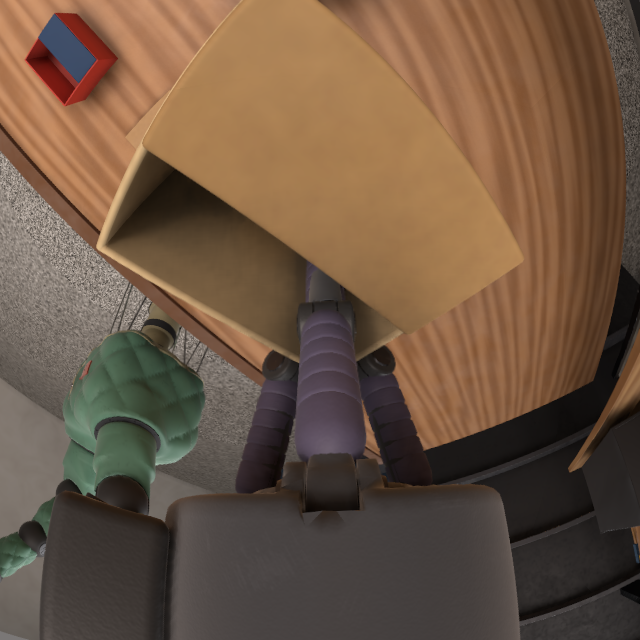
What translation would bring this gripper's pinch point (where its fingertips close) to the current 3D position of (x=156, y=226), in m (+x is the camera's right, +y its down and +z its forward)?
(-0.048, -0.010, -0.054)

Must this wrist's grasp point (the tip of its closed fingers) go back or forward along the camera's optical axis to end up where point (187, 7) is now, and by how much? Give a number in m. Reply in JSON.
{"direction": "forward", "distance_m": 0.108}

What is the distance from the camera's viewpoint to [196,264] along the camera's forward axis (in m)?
0.083

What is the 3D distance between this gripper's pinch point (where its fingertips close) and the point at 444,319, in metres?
0.598

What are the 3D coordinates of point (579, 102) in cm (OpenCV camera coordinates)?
(43.7, -36.6, 30.4)

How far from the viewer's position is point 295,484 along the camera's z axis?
0.145 ft

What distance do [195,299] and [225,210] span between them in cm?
4.6

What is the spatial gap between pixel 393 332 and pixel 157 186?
8.7cm

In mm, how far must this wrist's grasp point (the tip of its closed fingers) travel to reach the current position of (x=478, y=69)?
445

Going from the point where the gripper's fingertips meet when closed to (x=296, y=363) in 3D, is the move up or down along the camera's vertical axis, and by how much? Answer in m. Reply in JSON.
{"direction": "down", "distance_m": 0.031}

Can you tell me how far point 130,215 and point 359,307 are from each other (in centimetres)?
7.7

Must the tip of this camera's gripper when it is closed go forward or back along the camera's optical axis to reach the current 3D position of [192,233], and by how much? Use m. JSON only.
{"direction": "back", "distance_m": 0.044}

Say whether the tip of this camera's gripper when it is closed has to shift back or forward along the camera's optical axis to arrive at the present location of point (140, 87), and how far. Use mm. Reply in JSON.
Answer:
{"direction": "forward", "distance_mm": 183}

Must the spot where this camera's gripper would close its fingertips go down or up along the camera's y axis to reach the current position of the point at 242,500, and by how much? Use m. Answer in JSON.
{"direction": "down", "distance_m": 0.043}

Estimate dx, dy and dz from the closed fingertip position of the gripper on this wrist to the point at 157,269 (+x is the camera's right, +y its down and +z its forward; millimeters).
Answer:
(-43, 4, -60)

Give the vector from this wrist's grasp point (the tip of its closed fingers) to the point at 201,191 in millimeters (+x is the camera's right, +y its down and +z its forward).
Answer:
(-45, -30, -30)

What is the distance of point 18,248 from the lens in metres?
1.340

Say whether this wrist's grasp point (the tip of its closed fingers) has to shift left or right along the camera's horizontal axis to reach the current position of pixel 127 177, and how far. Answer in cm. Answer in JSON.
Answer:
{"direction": "left", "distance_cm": 4.1}

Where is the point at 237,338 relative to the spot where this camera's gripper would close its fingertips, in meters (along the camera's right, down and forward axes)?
(-0.189, 0.058, 0.562)

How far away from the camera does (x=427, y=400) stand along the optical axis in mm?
913
